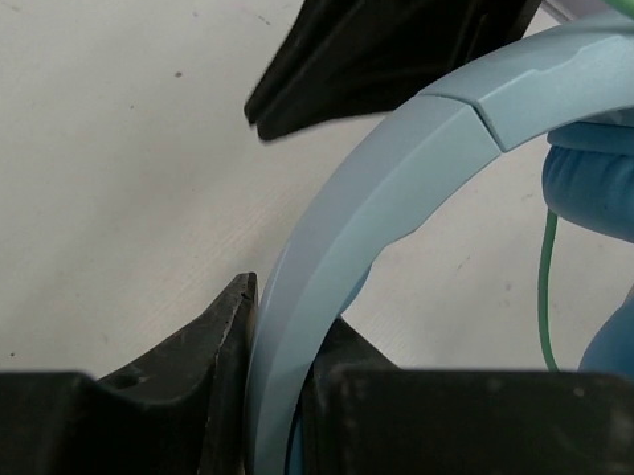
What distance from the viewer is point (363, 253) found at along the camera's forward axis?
84mm

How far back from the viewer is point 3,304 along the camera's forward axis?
0.40 m

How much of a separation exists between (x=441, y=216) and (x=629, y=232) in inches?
16.44

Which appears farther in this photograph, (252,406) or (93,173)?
(93,173)

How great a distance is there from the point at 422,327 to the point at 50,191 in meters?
0.35

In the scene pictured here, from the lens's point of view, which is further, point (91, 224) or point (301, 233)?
point (91, 224)

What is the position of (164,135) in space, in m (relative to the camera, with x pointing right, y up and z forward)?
(-0.139, 0.093, 0.469)

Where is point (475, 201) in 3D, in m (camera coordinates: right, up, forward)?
(0.160, 0.036, 0.530)

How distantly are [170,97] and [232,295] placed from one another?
0.40 meters

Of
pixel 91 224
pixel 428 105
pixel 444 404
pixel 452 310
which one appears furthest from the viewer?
pixel 452 310

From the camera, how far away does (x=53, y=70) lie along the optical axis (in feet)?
1.51

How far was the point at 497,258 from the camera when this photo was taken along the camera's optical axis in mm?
517

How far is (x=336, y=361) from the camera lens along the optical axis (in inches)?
3.36

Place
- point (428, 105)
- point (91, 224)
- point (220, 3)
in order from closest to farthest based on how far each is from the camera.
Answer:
point (428, 105)
point (91, 224)
point (220, 3)

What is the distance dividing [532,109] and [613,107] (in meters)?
0.01

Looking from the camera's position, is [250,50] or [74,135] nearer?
[74,135]

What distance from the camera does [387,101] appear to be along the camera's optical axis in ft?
0.71

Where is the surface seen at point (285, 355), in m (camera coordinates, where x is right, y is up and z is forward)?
(-0.005, -0.020, 0.087)

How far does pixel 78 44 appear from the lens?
0.47m

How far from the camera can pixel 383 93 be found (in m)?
0.21

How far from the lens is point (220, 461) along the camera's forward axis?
80 millimetres

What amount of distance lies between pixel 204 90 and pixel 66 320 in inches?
9.54

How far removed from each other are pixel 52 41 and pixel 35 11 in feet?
0.12
